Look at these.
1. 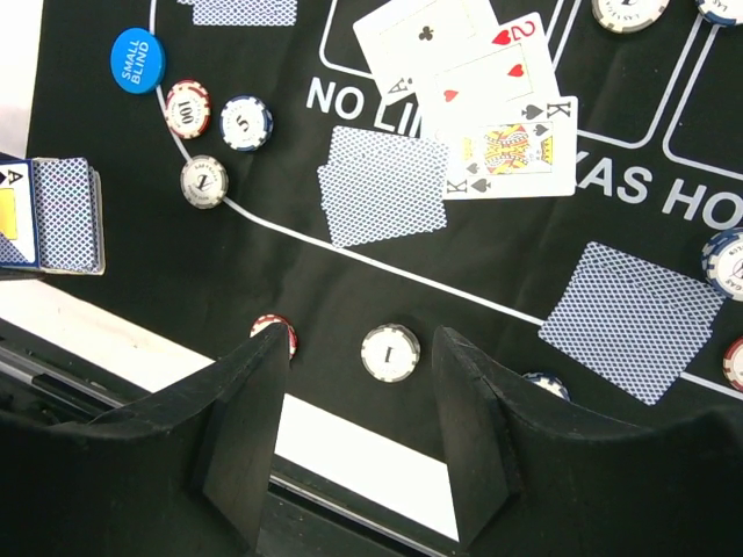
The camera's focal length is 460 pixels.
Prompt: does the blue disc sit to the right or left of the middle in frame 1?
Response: Left

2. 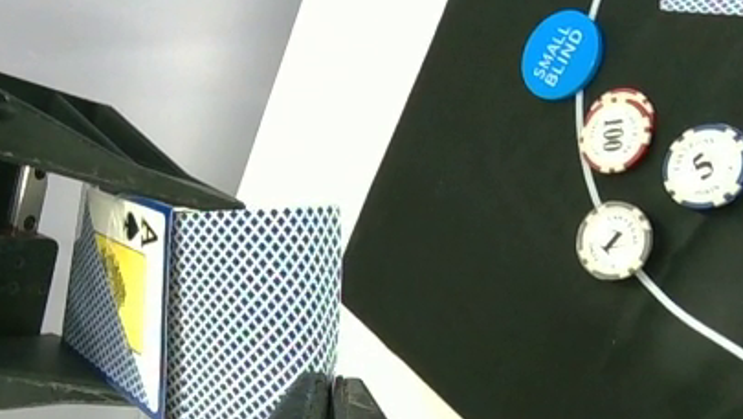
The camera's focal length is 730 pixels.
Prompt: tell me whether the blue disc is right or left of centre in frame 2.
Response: Right

